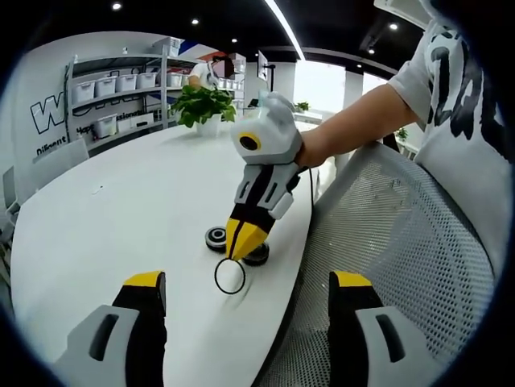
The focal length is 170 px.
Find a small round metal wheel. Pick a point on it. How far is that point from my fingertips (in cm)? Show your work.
Where the fingertips would meet: at (259, 276), depth: about 11.6 cm
Small round metal wheel: at (215, 235), depth: about 25.0 cm
Forward = object depth - fingertip depth = 25.0 - 11.6 = 13.4 cm
Right of the fingertips: about -6.3 cm
Down from the fingertips: about 0.2 cm
Distance = sqrt(forward^2 + right^2 + down^2) = sqrt(13.4^2 + (-6.3)^2 + 0.2^2) = 14.8 cm
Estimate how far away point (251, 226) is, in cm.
18.6
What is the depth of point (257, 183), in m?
0.23
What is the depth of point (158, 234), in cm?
26.7
